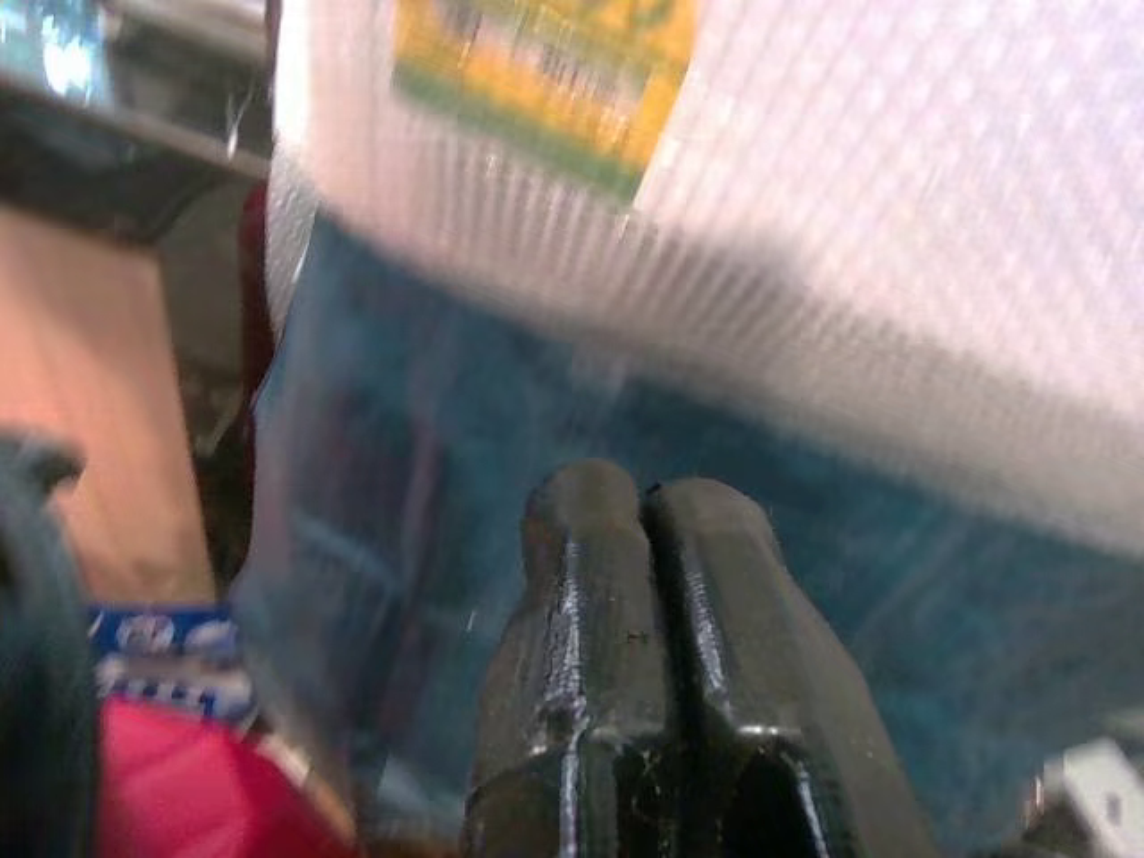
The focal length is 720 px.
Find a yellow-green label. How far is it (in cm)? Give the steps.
Pixel: (537, 74)
Edge pixels: (424, 100), (674, 100)
Apparent size = 674 - 424 = 250 px
True size: about 7.4 cm
Depth = focal length * true size / apparent size = 720 * 7.4 / 250 = 21.3 cm
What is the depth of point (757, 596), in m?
0.067
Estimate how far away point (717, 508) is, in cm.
8.0
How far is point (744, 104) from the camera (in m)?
0.189
